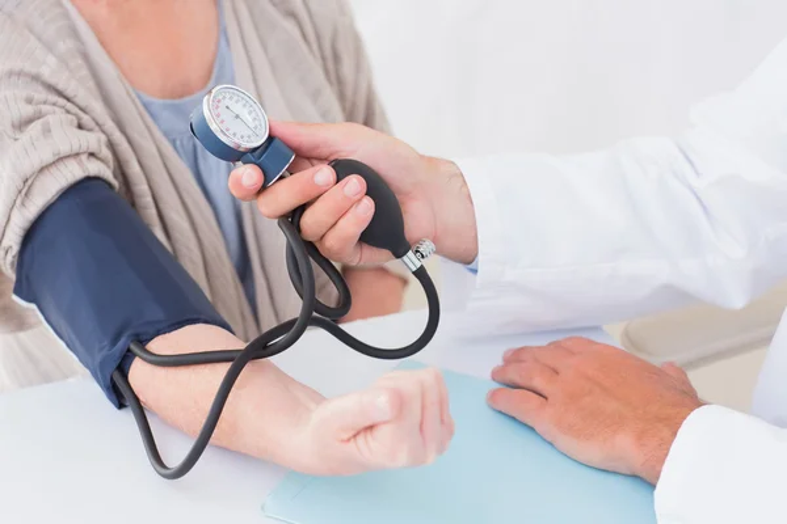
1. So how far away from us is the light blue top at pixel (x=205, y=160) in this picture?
Depth: 120.0 cm.
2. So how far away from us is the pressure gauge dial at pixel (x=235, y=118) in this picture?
Depth: 91.8 cm.
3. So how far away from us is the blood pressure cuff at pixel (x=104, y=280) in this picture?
Depth: 96.5 cm.
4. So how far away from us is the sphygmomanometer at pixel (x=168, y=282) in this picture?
Depth: 97.9 cm.
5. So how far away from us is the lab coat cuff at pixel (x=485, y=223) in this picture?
Depth: 106.3 cm.
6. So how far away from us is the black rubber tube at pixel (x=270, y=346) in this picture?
Depth: 90.9 cm.
